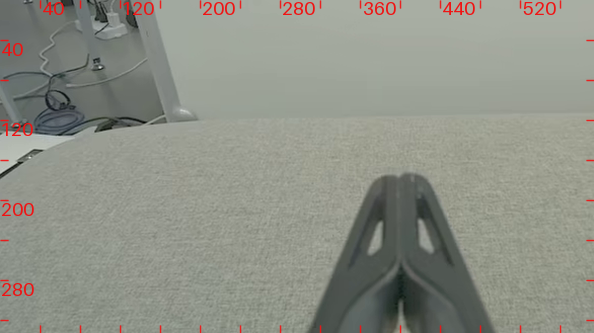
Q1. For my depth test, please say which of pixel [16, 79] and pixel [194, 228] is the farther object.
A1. pixel [16, 79]

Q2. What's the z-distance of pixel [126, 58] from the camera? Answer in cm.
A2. 173.5

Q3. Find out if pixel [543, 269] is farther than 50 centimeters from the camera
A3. No.

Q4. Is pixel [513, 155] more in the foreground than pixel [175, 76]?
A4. Yes.

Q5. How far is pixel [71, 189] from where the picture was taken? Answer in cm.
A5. 42.7

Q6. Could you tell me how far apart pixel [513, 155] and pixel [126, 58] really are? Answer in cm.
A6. 158.5

